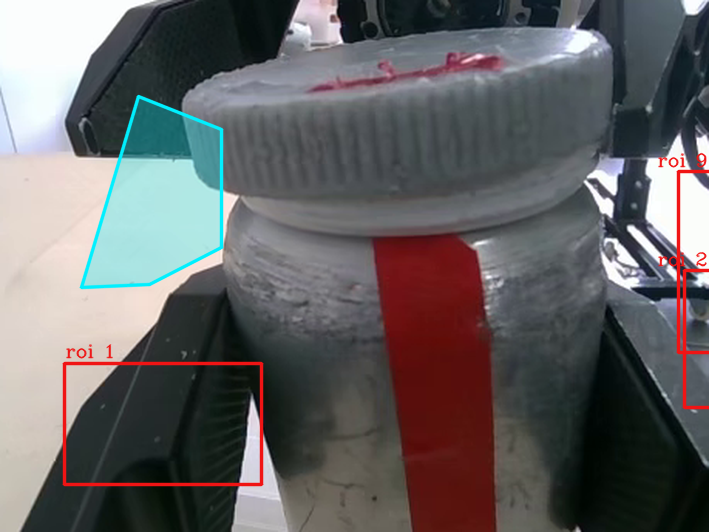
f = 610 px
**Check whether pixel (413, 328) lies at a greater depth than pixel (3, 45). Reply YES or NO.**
NO

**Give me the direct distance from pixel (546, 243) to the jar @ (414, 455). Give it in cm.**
2.7 centimeters

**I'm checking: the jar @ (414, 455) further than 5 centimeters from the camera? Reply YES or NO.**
YES

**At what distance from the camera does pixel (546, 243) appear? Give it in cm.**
6.2 centimeters

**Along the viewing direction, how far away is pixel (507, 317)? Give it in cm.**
6.1 centimeters

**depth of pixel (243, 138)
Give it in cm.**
6.1 centimeters

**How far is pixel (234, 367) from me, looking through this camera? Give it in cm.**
7.7 centimeters

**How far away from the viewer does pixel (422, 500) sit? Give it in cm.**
7.2 centimeters

